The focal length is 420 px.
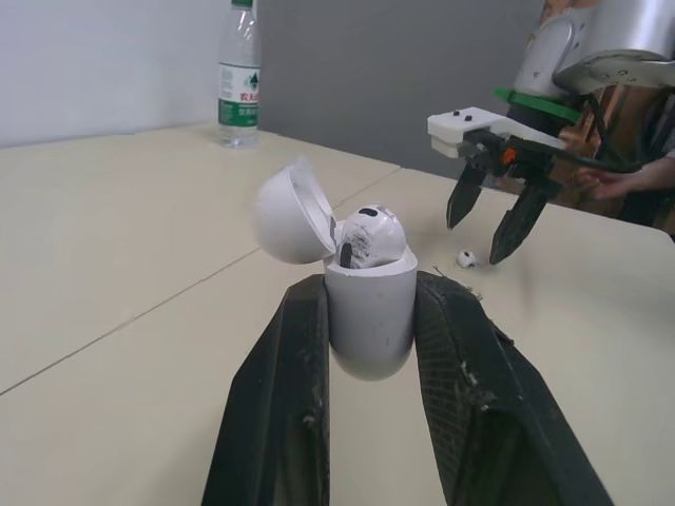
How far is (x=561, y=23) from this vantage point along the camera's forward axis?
12.46 inches

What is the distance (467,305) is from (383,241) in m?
0.020

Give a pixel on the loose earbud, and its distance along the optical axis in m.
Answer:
(465,258), 0.401 m

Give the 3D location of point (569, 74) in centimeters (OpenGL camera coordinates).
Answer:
(17.4, 13.5, -30.6)

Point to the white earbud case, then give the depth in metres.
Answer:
(370, 306), 0.083 metres

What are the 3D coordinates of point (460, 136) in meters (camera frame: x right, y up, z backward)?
(0.095, 0.090, -0.318)

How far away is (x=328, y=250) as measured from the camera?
0.086 m

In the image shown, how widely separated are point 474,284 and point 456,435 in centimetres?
33.0

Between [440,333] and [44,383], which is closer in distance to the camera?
[440,333]

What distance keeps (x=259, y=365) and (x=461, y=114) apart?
1.047 ft

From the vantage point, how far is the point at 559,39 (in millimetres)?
312

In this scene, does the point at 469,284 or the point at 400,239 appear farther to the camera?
the point at 469,284

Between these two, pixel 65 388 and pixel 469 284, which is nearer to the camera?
pixel 65 388

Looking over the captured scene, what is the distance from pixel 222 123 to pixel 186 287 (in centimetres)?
46.1

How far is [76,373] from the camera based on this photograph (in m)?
0.229

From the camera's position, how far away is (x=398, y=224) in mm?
86

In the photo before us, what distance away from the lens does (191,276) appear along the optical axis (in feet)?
1.082

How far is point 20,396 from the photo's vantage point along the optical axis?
0.693 feet

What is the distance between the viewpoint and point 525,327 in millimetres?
329
